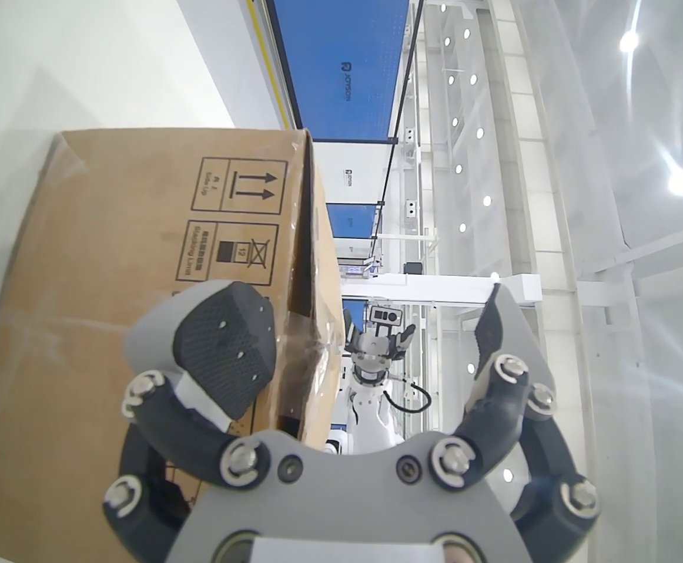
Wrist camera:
The depth at the surface at (354, 206) is 4.43 metres.
Measured in 3D, the distance from the surface at (603, 453) to the surface at (244, 386) is 6.44 metres.
Relative to the camera, the surface at (109, 428) sits at a depth of 0.14 metres.
From where the picture was taken, the surface at (316, 7) is about 1.81 metres away.
Of the surface at (244, 386) and the surface at (603, 453), the one with the larger depth is the surface at (603, 453).
